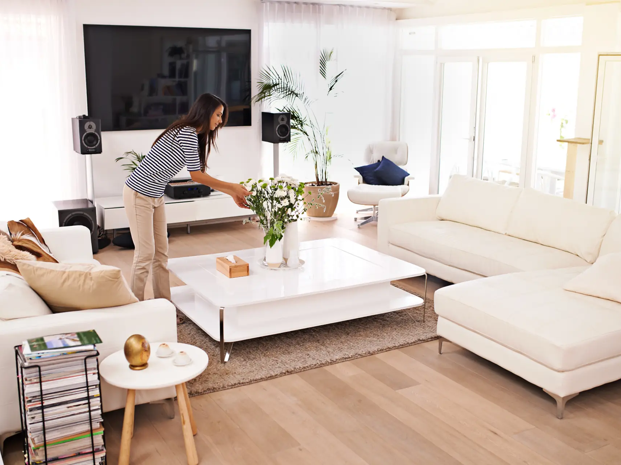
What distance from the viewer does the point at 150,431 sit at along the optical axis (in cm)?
306

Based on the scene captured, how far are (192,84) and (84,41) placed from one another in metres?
1.15

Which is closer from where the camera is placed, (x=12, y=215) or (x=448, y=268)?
(x=448, y=268)

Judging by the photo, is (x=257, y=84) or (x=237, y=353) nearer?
(x=237, y=353)

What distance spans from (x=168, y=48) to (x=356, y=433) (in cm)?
500

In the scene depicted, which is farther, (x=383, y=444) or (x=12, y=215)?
(x=12, y=215)

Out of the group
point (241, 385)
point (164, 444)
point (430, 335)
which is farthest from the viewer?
point (430, 335)

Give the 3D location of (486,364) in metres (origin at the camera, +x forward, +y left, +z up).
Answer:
(3.82, -1.00, -0.75)

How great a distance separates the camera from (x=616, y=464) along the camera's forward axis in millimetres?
2816

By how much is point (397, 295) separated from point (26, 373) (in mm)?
2557

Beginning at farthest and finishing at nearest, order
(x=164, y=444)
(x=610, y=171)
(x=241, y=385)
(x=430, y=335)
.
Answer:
(x=610, y=171) → (x=430, y=335) → (x=241, y=385) → (x=164, y=444)

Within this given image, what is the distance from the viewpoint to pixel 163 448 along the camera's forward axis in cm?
292

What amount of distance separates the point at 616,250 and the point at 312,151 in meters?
4.21

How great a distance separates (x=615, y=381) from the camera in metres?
3.61

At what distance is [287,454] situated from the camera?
2.88 metres

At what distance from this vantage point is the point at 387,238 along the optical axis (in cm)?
546

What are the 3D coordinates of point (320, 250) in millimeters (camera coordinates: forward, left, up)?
(4820, -72, -128)

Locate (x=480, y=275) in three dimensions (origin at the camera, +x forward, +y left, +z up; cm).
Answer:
(464, -117, -30)

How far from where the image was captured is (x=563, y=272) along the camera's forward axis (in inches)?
162

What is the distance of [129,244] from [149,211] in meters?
2.15

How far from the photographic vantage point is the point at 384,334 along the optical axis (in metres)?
4.21

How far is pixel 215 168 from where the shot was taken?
294 inches

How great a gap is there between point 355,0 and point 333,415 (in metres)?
5.45
